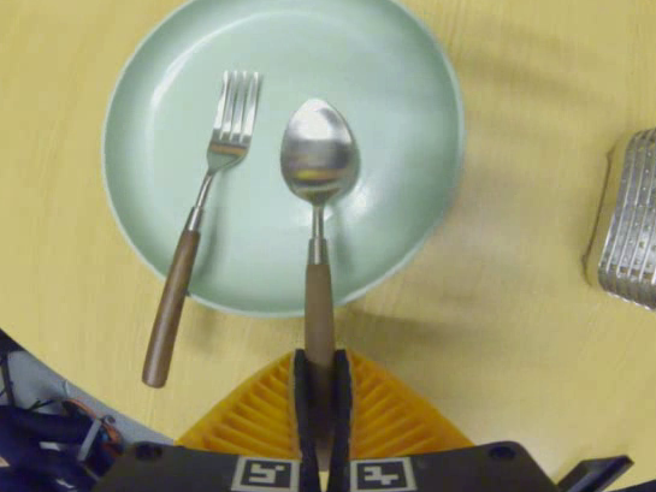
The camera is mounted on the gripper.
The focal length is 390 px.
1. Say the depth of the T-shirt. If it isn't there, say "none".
none
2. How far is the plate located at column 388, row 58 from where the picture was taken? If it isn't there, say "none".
183 mm.
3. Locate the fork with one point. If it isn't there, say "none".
column 185, row 253
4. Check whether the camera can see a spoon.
Yes.
